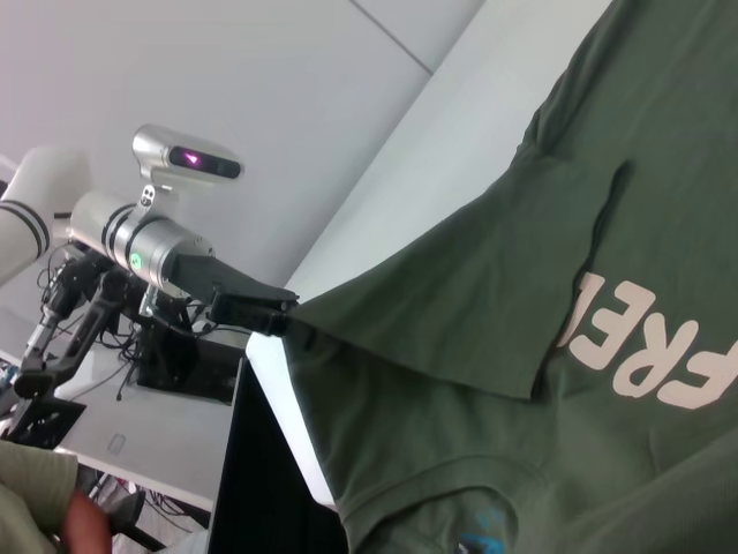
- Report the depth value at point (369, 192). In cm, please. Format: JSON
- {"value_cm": 85}
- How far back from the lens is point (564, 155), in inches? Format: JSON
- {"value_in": 21}
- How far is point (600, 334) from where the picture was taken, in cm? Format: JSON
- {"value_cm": 40}
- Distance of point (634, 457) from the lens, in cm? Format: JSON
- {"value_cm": 33}
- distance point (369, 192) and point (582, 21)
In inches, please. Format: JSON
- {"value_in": 12}
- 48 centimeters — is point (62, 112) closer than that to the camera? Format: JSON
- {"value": false}
